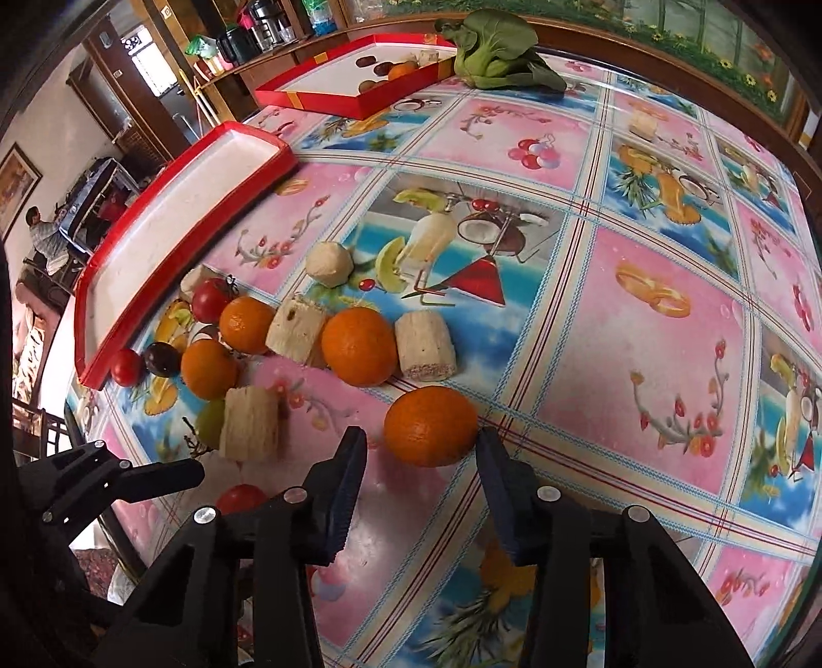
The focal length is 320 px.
Ignore everything else; how wide is the orange at 429,427? Reply in plain English.
Answer:
About 3.5 cm across.
Given the green fruit at 209,421 and the orange at 429,427, return the one farther from the camera. Reply in plain English.
Answer:
It's the green fruit.
